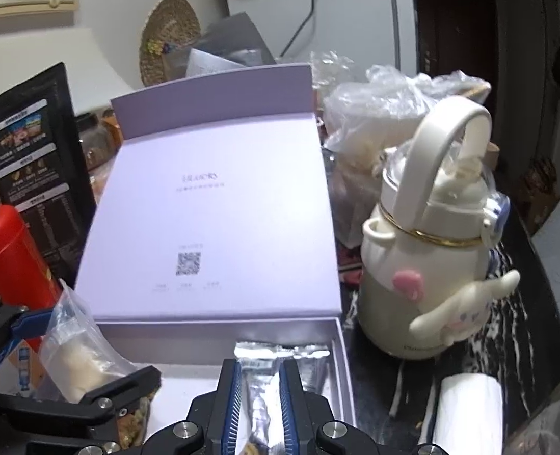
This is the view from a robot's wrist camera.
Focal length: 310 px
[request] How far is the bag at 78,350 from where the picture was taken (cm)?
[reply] ~14.7 centimetres
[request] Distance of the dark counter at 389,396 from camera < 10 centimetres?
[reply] No
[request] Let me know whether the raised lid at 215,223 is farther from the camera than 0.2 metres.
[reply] Yes
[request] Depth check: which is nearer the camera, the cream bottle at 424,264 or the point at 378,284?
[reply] The cream bottle at 424,264
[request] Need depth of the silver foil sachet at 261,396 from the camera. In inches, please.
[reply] ~6.8 inches
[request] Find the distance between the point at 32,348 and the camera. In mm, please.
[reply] ~212 millimetres
